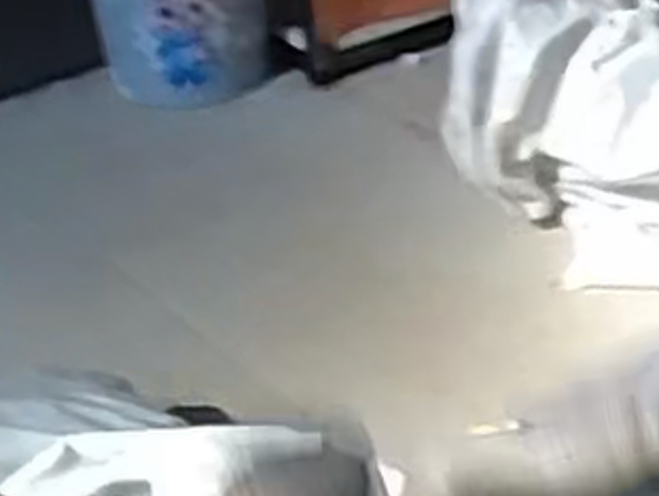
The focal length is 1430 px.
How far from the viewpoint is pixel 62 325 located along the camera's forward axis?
4.491ft

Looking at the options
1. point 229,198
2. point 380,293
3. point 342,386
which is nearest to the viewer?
point 342,386

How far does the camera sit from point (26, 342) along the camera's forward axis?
4.461ft

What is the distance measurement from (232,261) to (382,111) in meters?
0.366

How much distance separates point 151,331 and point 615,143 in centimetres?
47.4

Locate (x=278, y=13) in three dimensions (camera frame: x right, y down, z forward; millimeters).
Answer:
(-61, -283, 1730)

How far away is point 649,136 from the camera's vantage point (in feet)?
4.088

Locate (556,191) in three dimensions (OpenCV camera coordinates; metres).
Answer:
(0.223, -0.055, 1.395)

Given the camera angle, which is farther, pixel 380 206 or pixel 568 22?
pixel 380 206

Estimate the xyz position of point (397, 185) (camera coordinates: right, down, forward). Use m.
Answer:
(0.075, -0.069, 1.577)

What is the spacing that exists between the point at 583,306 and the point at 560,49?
23.8 cm

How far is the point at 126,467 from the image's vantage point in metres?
0.765

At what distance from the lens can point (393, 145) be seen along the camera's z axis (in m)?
1.643

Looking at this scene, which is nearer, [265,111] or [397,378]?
[397,378]

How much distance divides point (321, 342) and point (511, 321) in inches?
7.32

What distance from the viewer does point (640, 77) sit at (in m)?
1.264

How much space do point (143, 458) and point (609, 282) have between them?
26.74 inches

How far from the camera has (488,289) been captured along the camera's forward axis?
1.372m

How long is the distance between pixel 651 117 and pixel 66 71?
2.815 feet

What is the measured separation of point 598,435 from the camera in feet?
0.795

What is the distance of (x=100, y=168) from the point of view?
1555 millimetres

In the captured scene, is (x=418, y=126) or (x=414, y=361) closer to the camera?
(x=414, y=361)

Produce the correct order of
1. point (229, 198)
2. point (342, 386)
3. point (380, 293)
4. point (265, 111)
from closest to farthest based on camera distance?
point (342, 386) → point (380, 293) → point (229, 198) → point (265, 111)
